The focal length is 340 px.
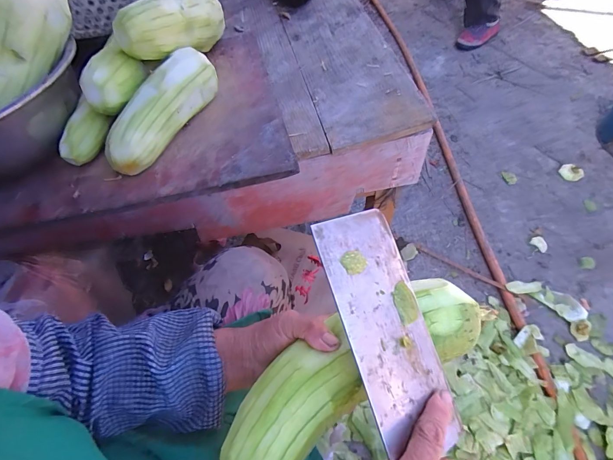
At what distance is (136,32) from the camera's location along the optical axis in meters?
0.41

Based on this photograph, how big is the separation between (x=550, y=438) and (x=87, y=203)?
90.9 cm

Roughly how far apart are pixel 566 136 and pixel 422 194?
1.846 ft

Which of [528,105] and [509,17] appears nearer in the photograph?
[528,105]

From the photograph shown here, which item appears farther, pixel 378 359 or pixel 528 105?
pixel 528 105

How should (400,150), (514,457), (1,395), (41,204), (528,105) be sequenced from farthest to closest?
1. (528,105)
2. (514,457)
3. (400,150)
4. (41,204)
5. (1,395)

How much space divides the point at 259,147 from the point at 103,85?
0.666ft

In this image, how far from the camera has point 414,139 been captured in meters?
0.50

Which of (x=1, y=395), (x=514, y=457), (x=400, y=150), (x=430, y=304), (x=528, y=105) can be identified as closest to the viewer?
(x=1, y=395)

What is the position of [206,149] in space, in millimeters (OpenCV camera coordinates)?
(-135, -108, 457)

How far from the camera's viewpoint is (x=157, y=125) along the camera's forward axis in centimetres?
41.7

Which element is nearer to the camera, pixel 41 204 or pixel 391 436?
pixel 391 436

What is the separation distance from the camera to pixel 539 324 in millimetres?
830

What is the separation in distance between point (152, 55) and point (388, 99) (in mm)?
335

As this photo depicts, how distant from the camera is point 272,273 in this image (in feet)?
1.40

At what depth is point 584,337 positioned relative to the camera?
802 millimetres

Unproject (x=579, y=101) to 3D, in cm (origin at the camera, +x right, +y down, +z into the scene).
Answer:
(99.9, -47.3, 128.0)

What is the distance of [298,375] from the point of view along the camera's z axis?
290 mm

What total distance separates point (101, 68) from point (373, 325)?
0.44m

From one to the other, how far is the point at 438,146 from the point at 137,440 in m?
1.14

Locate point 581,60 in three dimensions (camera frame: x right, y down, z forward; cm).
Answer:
(111.8, -69.3, 142.3)

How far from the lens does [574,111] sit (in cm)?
124.7

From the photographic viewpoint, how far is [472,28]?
1.52 metres
